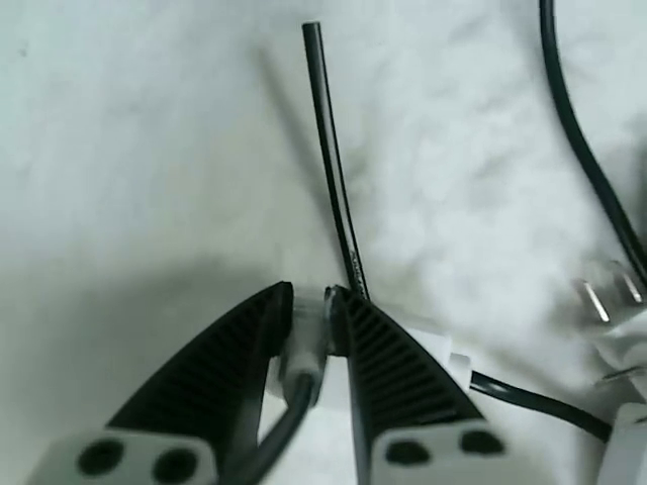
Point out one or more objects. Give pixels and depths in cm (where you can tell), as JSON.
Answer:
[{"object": "black cord", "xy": [329, 153]}, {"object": "small white plug", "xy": [301, 357], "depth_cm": 11.9}]

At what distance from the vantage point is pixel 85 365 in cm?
14.4

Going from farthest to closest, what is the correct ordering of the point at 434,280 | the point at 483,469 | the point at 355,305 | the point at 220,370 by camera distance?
the point at 434,280, the point at 355,305, the point at 220,370, the point at 483,469

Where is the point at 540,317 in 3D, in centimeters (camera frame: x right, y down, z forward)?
(6.8, 2.4, 14.9)

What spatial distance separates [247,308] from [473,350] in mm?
77

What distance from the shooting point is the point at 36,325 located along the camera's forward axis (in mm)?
142

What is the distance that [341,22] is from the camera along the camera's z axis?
0.448 ft

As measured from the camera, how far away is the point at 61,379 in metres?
0.144

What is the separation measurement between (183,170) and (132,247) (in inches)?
1.12

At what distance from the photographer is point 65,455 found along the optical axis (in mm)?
72

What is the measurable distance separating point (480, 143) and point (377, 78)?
0.124 ft

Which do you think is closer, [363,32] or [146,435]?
[146,435]

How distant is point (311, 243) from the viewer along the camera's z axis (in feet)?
0.472

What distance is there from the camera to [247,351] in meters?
0.105

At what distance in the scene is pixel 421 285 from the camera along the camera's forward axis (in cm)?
14.7

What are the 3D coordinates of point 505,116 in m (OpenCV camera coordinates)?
(0.054, -0.039, 0.142)

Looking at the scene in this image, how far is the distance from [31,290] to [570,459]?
182 millimetres
